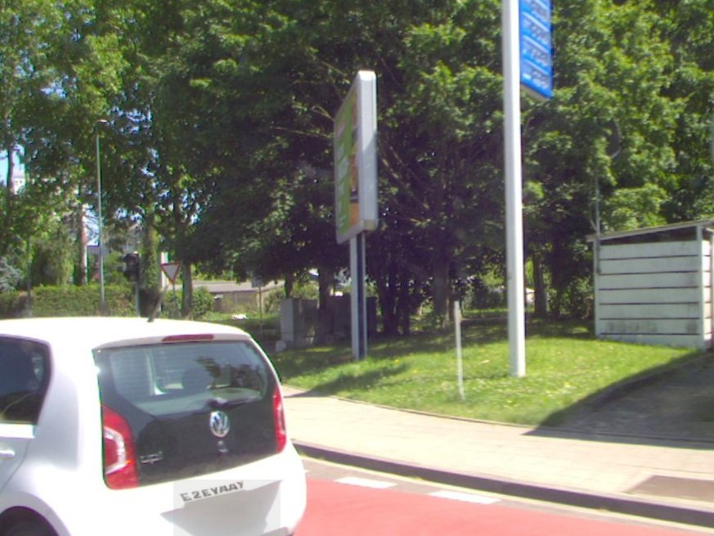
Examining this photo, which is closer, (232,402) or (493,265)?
(232,402)

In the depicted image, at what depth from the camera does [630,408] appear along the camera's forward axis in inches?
378

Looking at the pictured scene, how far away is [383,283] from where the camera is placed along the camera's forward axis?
27316 millimetres

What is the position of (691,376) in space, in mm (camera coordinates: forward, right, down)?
(12928, 5523, 1707)

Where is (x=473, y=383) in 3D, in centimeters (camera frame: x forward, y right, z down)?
(1150, 169, 161)

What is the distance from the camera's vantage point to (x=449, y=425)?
9423 millimetres

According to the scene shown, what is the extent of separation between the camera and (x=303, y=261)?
81.7 feet

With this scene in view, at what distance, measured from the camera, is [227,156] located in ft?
81.0

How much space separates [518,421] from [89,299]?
56.2 metres

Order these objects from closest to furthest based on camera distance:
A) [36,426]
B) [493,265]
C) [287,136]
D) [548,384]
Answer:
[36,426] < [548,384] < [287,136] < [493,265]

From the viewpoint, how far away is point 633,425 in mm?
8663

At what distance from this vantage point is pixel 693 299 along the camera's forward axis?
607 inches

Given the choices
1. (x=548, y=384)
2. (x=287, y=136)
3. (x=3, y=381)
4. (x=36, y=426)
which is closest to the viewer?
(x=36, y=426)

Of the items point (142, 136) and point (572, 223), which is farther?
point (142, 136)

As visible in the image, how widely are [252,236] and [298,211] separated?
6.35 ft

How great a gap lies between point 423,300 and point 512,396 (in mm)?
16381

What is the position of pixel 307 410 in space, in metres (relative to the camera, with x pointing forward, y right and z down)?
(4.58, -0.28, 0.79)

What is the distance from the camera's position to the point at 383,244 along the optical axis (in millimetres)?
25533

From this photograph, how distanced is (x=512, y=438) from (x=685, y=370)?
604 centimetres

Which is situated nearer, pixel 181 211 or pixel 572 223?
pixel 572 223

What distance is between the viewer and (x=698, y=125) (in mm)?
24301

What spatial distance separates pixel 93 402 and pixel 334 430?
6.02m

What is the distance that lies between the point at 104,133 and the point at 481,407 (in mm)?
38144
